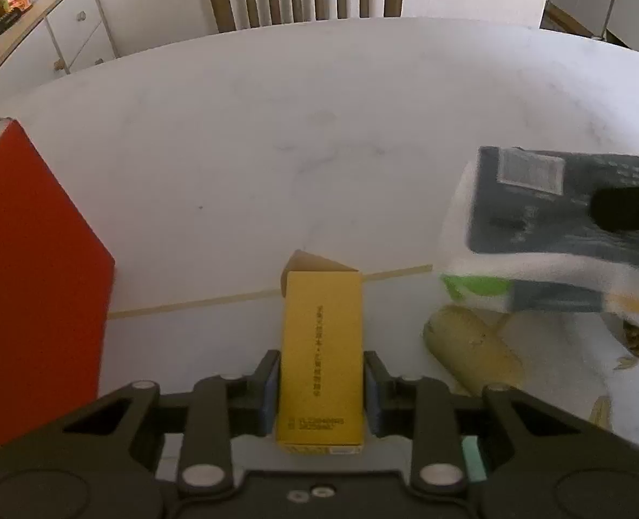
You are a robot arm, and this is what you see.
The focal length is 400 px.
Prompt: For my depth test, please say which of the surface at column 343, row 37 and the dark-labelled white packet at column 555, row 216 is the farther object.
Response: the surface at column 343, row 37

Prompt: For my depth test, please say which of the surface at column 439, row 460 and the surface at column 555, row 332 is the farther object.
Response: the surface at column 555, row 332

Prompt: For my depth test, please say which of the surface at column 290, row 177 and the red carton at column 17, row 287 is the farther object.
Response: the surface at column 290, row 177

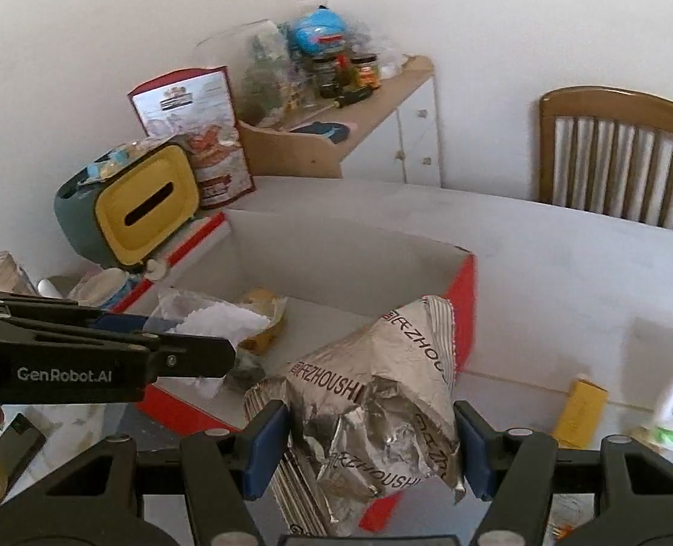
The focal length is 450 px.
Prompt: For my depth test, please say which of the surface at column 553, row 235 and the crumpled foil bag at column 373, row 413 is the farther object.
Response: the surface at column 553, row 235

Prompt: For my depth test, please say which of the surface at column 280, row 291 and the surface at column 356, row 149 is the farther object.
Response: the surface at column 356, row 149

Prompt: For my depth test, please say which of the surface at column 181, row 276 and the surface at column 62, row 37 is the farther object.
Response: the surface at column 62, row 37

